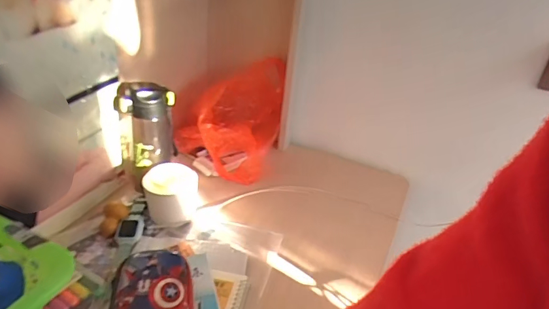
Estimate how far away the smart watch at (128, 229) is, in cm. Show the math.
Edges: (142, 196), (119, 262)
Actual size: about 12.4 cm
Apparent size = sqrt((142 - 119)^2 + (262 - 196)^2) = 70 px
Focal length: about 430 px
Depth = focal length * actual size / apparent size = 430 * 12.4 / 70 = 76.2 cm
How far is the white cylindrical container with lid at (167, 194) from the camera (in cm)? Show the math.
Edges: (170, 162), (170, 226)
Actual size: about 11.6 cm
Apparent size = 226 - 162 = 64 px
Depth = focal length * actual size / apparent size = 430 * 11.6 / 64 = 77.9 cm
